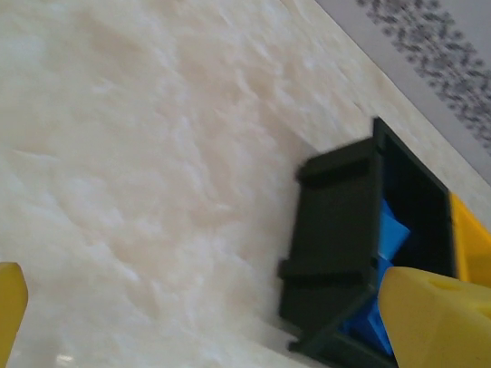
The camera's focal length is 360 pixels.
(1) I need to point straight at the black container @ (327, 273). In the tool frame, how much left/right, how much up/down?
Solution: You'd move 83 millimeters right and 101 millimeters down.
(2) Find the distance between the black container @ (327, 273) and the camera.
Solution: Estimated at 234 millimeters.
